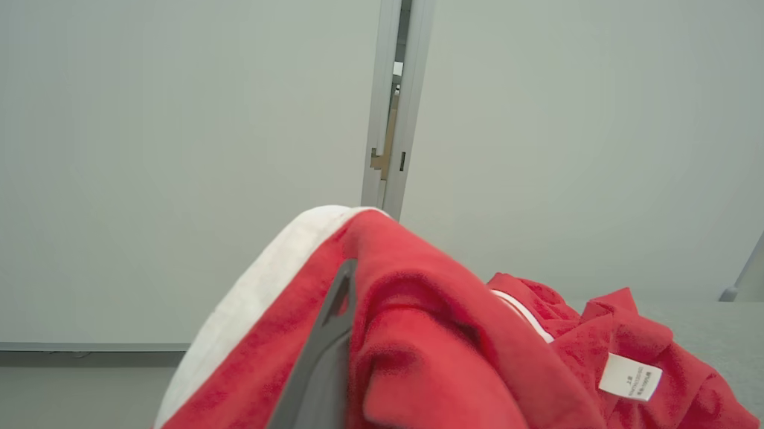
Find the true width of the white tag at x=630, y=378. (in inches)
~1.0 inches.
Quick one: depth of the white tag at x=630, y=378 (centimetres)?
~25.6 centimetres.
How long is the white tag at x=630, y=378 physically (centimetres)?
~3.7 centimetres.
